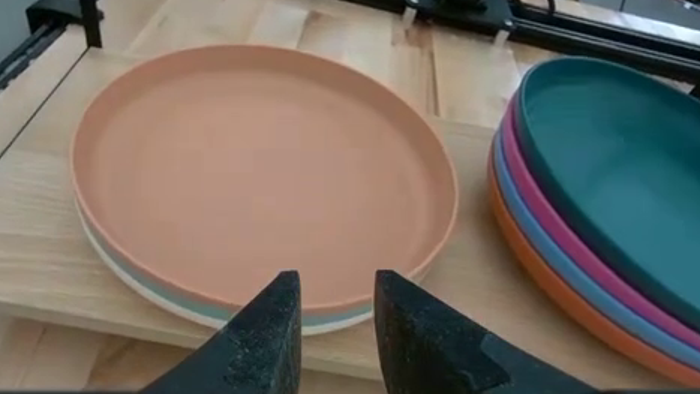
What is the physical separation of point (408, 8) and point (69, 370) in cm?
47.7

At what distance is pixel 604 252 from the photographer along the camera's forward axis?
211 millimetres

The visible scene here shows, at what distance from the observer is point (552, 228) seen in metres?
0.22

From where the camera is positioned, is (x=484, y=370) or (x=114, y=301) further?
(x=114, y=301)

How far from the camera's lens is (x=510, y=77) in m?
0.52

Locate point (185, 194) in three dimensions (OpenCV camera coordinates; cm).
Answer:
(-8.3, -0.1, 23.8)

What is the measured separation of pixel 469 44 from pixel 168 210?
431 millimetres

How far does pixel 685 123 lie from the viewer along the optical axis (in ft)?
1.07

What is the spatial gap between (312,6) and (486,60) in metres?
0.20

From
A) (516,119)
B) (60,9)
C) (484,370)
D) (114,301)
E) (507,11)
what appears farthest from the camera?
(507,11)

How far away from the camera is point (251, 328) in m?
0.07

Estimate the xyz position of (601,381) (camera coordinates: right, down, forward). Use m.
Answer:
(0.114, 0.085, 0.234)

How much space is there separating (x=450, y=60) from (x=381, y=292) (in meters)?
0.46

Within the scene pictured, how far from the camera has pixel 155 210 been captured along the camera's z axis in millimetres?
224

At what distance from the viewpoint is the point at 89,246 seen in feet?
0.70

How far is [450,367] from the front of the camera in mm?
65

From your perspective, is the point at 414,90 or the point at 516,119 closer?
the point at 516,119

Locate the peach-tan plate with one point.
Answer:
(263, 171)
